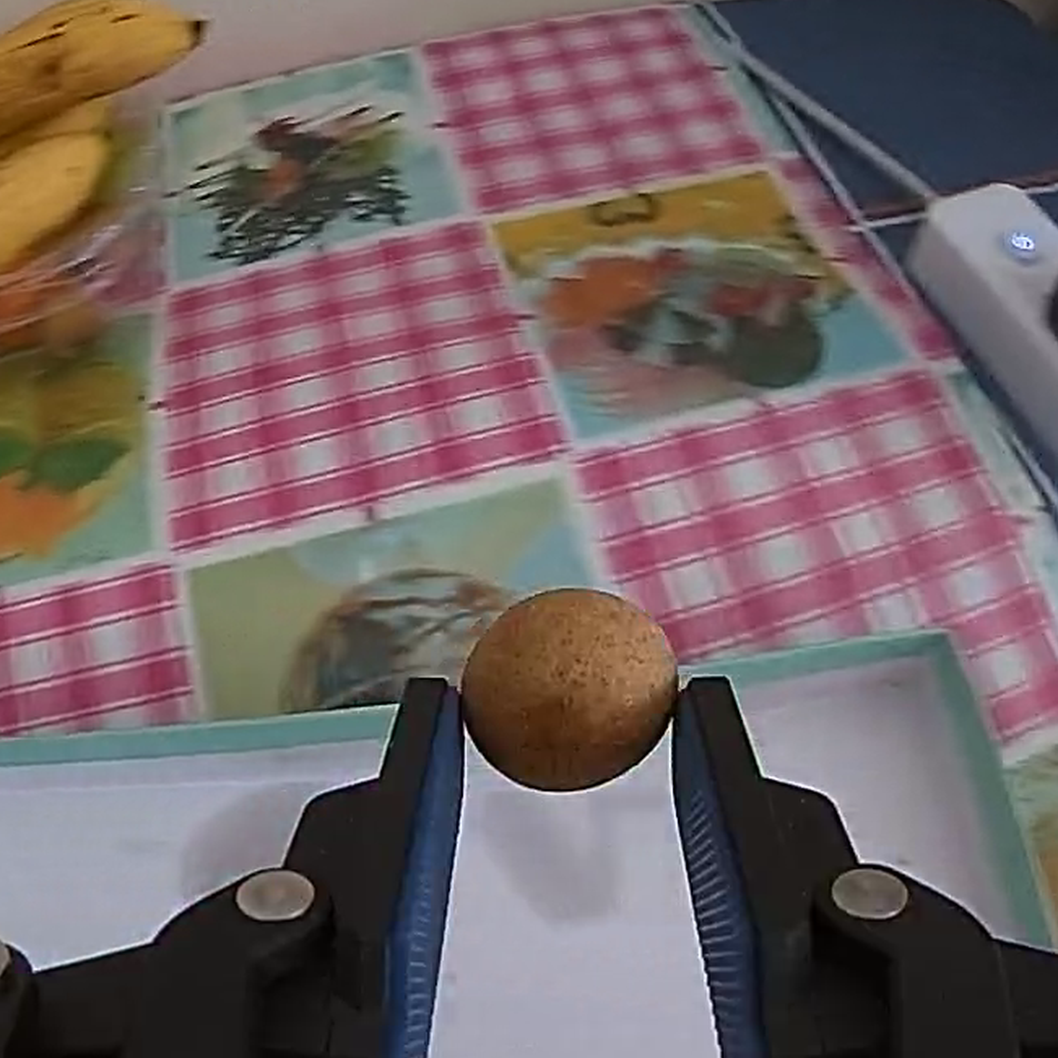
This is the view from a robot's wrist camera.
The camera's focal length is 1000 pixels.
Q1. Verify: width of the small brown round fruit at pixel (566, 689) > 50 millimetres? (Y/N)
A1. N.

